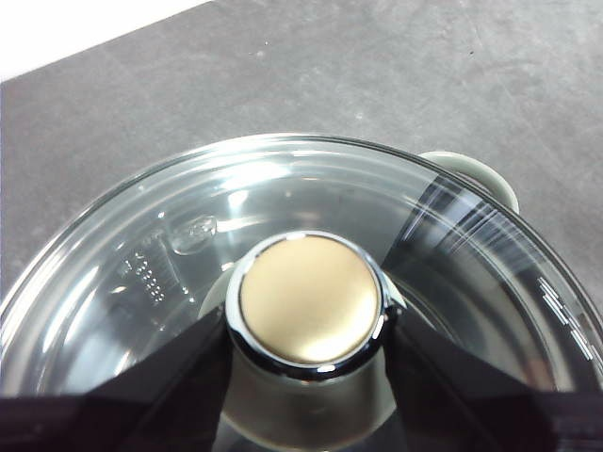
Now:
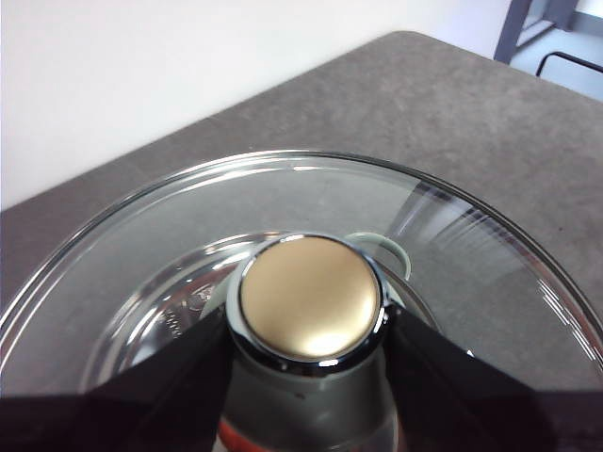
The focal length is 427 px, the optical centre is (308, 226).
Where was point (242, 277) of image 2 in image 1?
moved
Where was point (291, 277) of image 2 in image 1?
moved
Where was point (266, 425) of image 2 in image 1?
moved
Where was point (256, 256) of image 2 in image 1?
moved
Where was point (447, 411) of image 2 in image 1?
on the gripper
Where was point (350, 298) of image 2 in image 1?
moved
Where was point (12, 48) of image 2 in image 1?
out of view
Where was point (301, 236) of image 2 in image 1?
moved
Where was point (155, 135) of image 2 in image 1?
[143, 19]
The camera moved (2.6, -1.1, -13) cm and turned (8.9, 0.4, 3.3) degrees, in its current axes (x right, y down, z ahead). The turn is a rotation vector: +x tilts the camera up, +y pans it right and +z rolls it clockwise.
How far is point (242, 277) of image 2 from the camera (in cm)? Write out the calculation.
In image 1: it moved, so can't triangulate
Depth ≈ 11.3 cm
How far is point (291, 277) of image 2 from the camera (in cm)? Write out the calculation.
In image 1: it moved, so can't triangulate
Depth ≈ 11.2 cm
